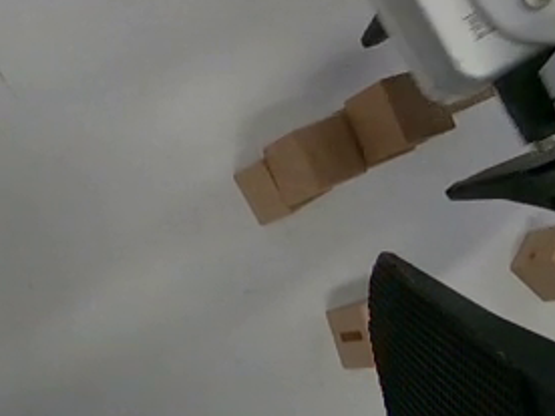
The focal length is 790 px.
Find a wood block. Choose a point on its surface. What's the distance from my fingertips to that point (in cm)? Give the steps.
Where the fingertips would meet: at (136, 265), depth ≈ 14.9 cm
Wood block: at (316, 157), depth ≈ 34.5 cm
Ahead = object depth - fingertip depth = 34.5 - 14.9 = 19.6 cm
Right of the fingertips ≈ 7.1 cm
Down from the fingertips ≈ -2.4 cm
Distance = sqrt(ahead^2 + right^2 + down^2) = sqrt(19.6^2 + 7.1^2 + (-2.4)^2) = 21.0 cm
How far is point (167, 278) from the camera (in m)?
0.37
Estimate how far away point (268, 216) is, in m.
0.39
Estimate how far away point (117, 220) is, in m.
0.37
